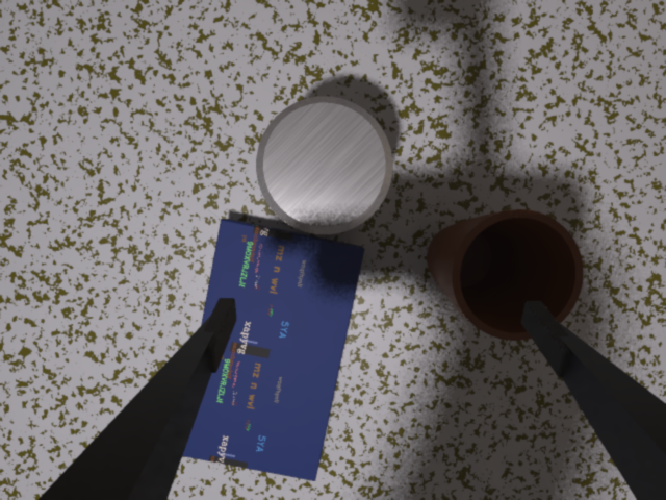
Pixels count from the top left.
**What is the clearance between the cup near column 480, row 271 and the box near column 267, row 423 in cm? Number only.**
4.6

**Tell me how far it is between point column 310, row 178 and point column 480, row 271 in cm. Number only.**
17.9

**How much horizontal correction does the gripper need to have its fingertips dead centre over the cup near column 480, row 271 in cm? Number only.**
8.3

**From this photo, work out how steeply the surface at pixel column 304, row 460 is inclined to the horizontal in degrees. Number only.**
0

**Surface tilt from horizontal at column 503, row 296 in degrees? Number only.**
84

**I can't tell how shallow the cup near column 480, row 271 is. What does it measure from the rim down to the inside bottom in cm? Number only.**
9.6

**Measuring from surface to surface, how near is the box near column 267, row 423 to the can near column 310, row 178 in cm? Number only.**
0.7

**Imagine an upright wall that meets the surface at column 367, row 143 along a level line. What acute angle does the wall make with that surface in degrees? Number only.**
90

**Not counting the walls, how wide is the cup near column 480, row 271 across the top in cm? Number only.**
6.2

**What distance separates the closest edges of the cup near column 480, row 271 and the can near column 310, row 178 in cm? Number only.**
4.8

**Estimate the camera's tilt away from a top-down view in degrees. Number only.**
5

